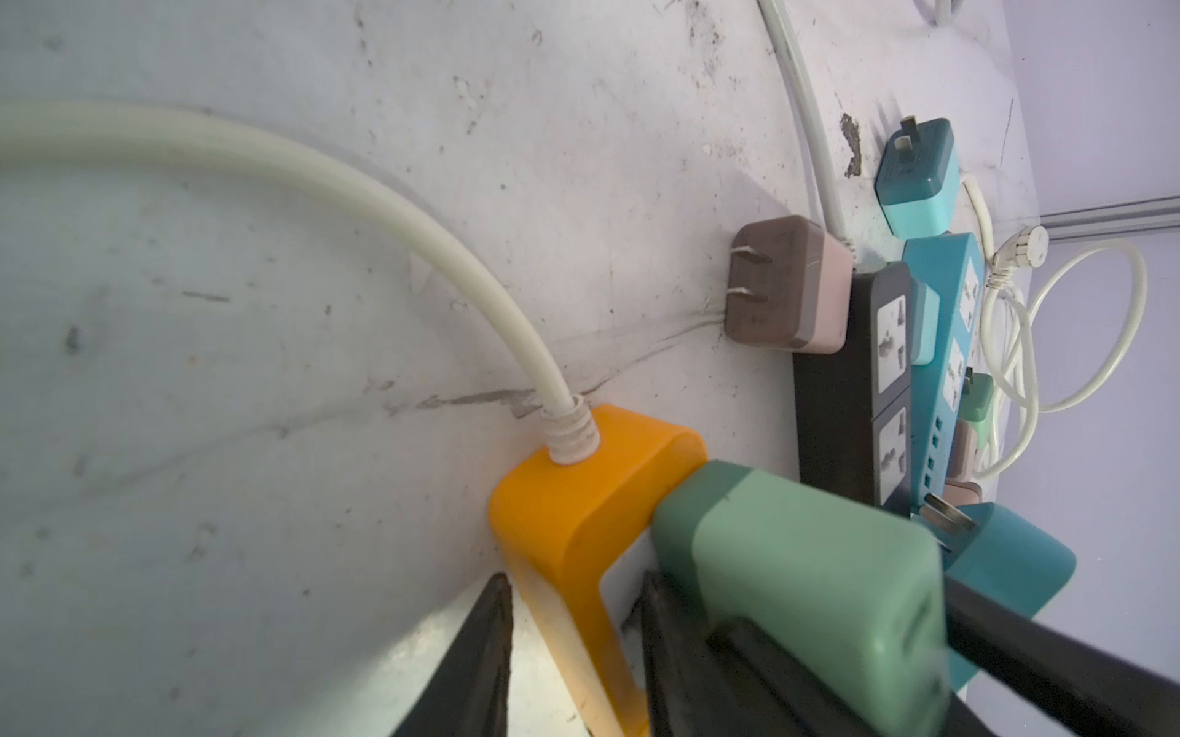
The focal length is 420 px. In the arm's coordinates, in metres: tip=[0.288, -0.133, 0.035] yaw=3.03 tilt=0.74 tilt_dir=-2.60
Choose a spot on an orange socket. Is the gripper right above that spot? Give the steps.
Orange socket: at (576, 511)
Where the gripper would land: (577, 602)
Error right in the image ≈ -0.005 m
Error up in the image ≈ 0.023 m
Image right, in the arm's axes = (cos(yaw), sin(yaw)) = (cos(3.03), sin(3.03)) = (-0.994, 0.111)
Image up, in the arm's axes = (-sin(yaw), cos(yaw)) = (-0.111, -0.994)
Move = error right * image right + error up * image up = -0.005 * (-0.994, 0.111) + 0.023 * (-0.111, -0.994) = (0.002, -0.023) m
Goal = tip + move = (0.288, -0.133) + (0.002, -0.023) = (0.290, -0.156) m
Distance to move = sqrt(0.002^2 + (-0.023)^2) = 0.023 m
Lined up (within 0.02 m)? 0.023 >= 0.02, so no
